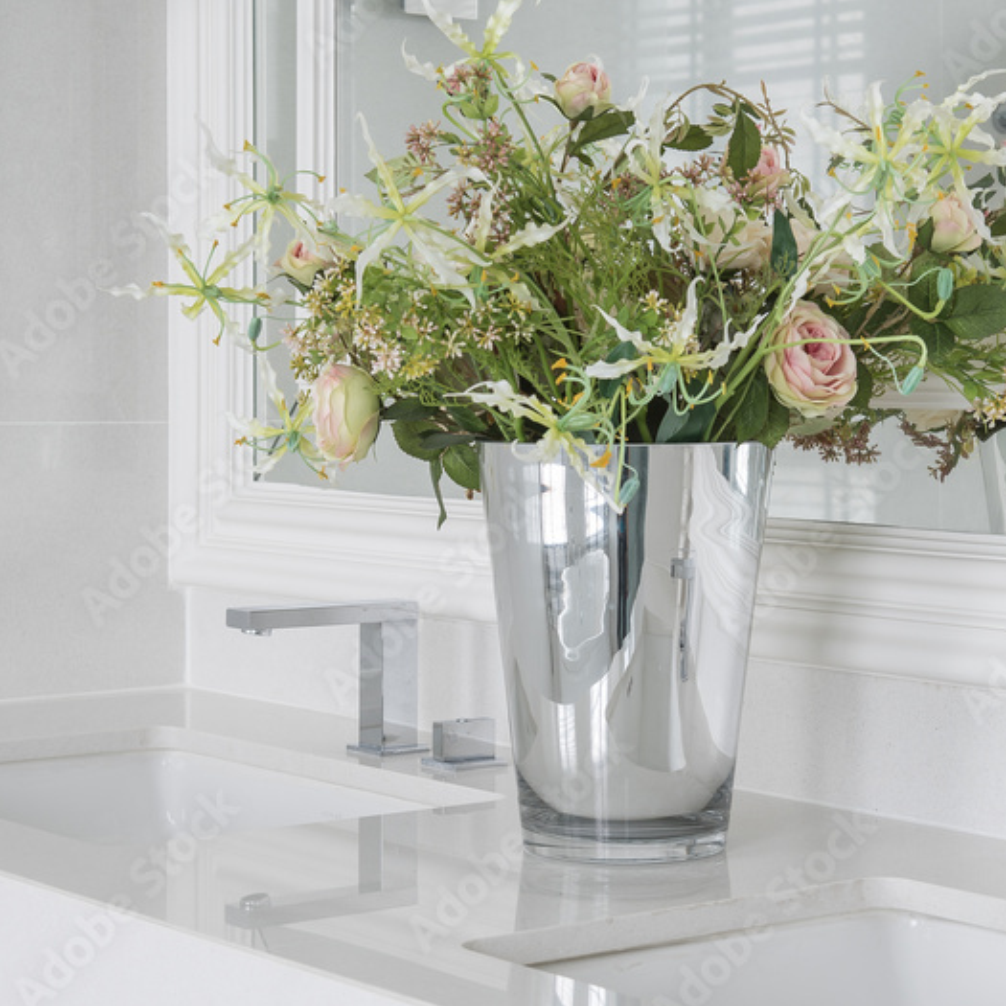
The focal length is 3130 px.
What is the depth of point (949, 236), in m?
1.68
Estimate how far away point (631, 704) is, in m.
1.72
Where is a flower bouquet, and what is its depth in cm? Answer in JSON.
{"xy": [635, 274], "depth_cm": 168.6}
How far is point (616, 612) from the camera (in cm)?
170.7
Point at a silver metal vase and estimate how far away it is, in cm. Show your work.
Position in the image: (627, 642)
Opposite edges: (619, 861), (631, 447)
Size in the image = sqrt((631 - 619)^2 + (861 - 447)^2) = 414 px
True size ≈ 22.8 cm
Depth = focal length * true size / size in the image = 3130 * 22.8 / 414 = 172.4 cm
